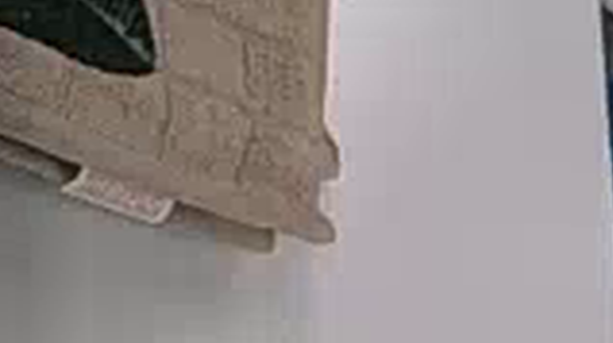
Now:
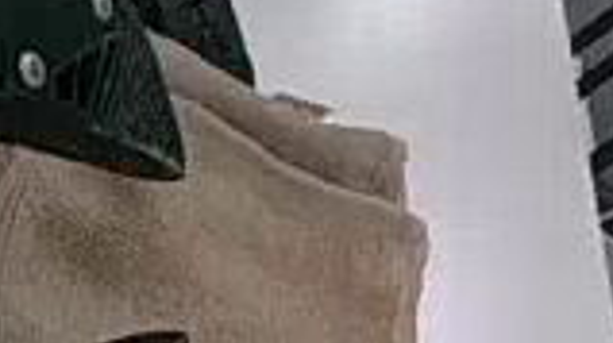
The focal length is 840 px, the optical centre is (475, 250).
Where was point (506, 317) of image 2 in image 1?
out of view
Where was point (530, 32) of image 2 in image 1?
out of view
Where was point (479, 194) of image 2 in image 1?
out of view
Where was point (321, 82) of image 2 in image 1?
out of view
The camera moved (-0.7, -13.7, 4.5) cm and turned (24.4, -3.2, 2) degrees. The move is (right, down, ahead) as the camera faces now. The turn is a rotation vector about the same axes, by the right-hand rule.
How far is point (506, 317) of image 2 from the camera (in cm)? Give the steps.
Match in image 1: out of view, so can't triangulate
Estimated depth ≈ 47.9 cm
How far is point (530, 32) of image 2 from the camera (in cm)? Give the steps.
Match in image 1: out of view, so can't triangulate
Estimated depth ≈ 70.8 cm
